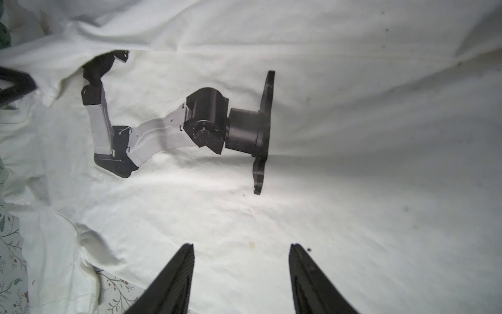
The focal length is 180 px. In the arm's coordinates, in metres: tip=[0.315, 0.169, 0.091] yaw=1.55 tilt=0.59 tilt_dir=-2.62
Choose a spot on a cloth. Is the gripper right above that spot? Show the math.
Cloth: at (380, 190)
Spot straight below the gripper: (267, 211)
Gap right in the image ≈ 0.092 m
Gap up in the image ≈ 0.023 m
Image right, in the arm's axes = (cos(yaw), sin(yaw)) = (cos(1.55), sin(1.55)) = (0.021, 1.000)
Image up, in the arm's axes = (-sin(yaw), cos(yaw)) = (-1.000, 0.021)
Move = gap right × image right + gap up × image up = 0.092 × (0.021, 1.000) + 0.023 × (-1.000, 0.021) = (-0.021, 0.092) m
New position = tip + move = (0.315, 0.169) + (-0.021, 0.092) = (0.294, 0.261) m
Length of the move = √((-0.021)² + 0.092²) = 0.094 m
Lined up (within 0.02 m)? 0.094 ≥ 0.02, so no
